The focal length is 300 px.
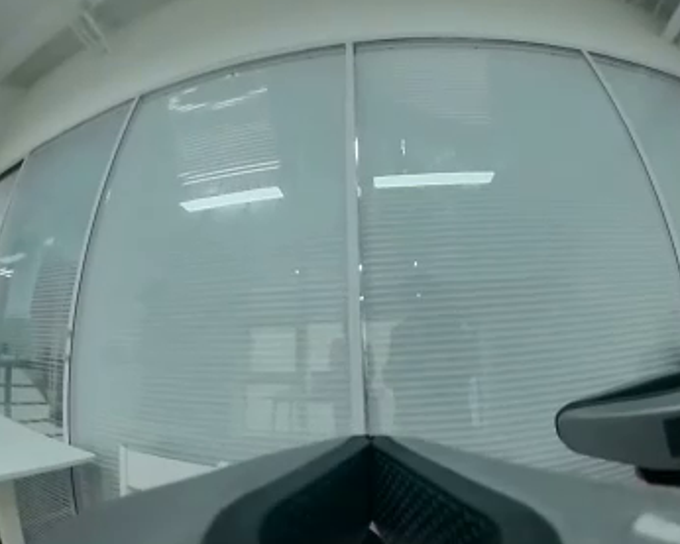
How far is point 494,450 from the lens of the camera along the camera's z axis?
0.603 meters

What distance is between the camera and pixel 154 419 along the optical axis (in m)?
0.768

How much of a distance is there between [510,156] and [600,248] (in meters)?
0.400

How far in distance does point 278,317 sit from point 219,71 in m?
1.157

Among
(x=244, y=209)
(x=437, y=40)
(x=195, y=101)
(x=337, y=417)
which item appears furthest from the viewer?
(x=195, y=101)

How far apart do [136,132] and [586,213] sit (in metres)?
1.785

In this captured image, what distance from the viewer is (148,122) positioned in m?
1.162

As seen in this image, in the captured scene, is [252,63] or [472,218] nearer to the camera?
[472,218]

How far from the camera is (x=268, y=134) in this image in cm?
99.8

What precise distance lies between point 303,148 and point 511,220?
2.269 ft

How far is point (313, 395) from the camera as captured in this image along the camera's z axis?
721 mm

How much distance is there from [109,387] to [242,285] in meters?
0.598

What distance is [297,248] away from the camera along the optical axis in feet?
2.776

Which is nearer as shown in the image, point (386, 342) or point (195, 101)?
point (386, 342)

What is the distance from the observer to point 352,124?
0.939m

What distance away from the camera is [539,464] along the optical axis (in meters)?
0.565

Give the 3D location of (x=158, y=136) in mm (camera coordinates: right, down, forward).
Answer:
(-774, -577, 1114)

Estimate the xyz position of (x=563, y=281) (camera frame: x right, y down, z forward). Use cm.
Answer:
(61.5, 2.1, 69.0)

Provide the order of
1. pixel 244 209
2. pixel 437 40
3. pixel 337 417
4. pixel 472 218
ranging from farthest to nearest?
pixel 437 40, pixel 244 209, pixel 472 218, pixel 337 417

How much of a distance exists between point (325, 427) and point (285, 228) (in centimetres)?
56.3

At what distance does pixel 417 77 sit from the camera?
979 millimetres

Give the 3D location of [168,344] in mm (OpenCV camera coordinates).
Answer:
(-527, 215, 829)

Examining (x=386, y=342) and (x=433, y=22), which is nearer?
(x=386, y=342)
